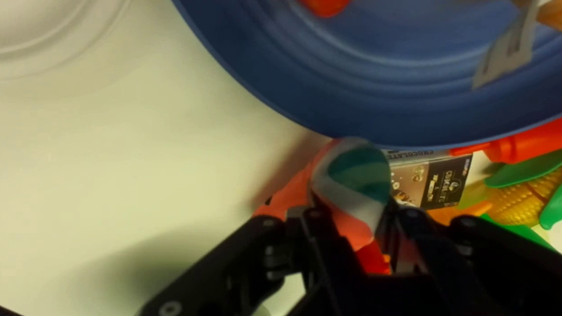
Question: Work out how far the white plate at (53,46) is from the camera's viewpoint. Reply in plain English.
Answer: The white plate at (53,46) has a depth from the camera of 0.151 m.

Question: I'm trying to figure out if the toy watermelon slice at (361,174) or the desk at (105,153) is closer to the camera. Which? Reply in plain English.
Answer: Between the toy watermelon slice at (361,174) and the desk at (105,153), the one more in the foreground is the toy watermelon slice.

Question: what is distance of the blue plate at (281,86) to the camera
Reply in plain English.
Answer: The blue plate at (281,86) is at a depth of 0.154 m.

Question: In terms of distance to the camera, which is greater: point (123,210) or point (332,147)? Reply in plain English.
Answer: Of point (123,210) and point (332,147), the one with the larger depth is point (123,210).

